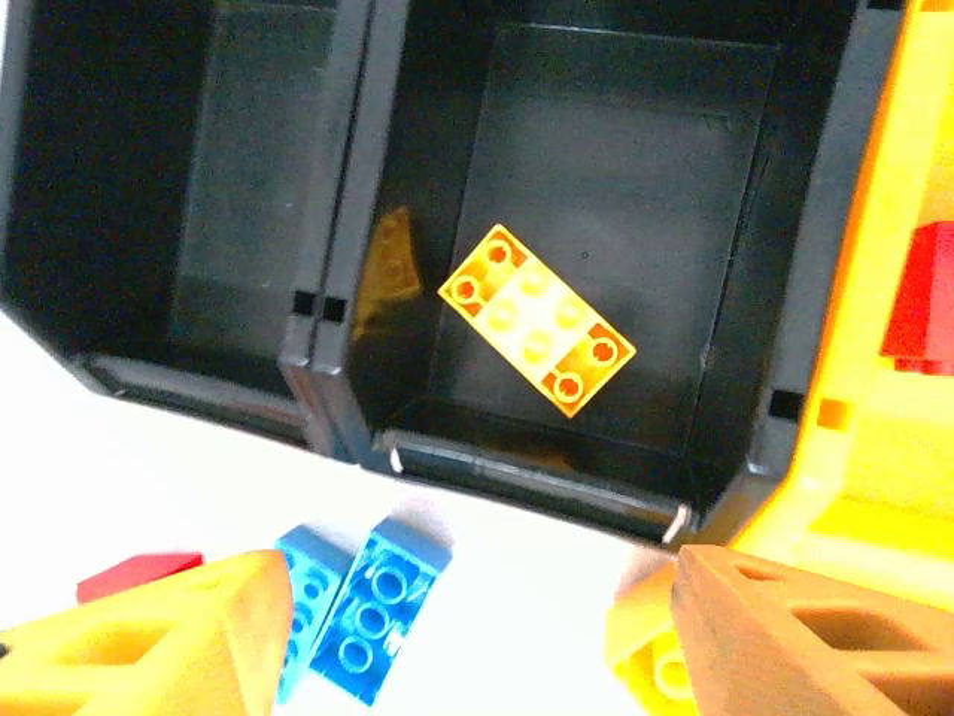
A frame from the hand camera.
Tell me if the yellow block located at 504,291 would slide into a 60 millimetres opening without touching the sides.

Yep

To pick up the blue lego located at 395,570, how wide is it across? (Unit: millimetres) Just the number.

29

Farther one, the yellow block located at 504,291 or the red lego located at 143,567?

red lego

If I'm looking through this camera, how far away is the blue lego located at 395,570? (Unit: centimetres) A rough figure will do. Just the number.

22

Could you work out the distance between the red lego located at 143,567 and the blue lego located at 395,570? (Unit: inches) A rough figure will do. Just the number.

5

